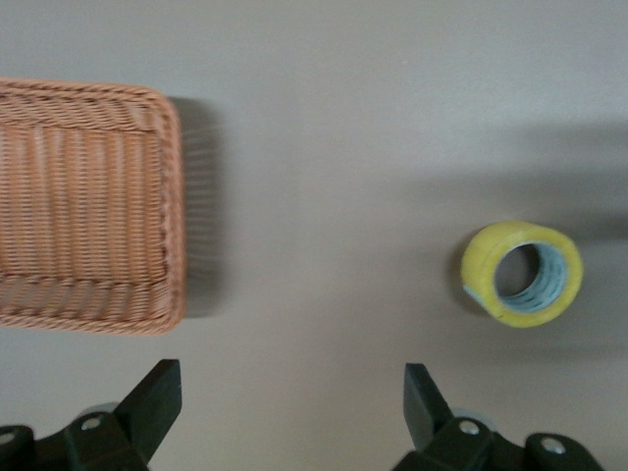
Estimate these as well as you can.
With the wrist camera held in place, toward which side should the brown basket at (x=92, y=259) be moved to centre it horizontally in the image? Right
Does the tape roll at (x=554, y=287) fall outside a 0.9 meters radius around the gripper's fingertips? No
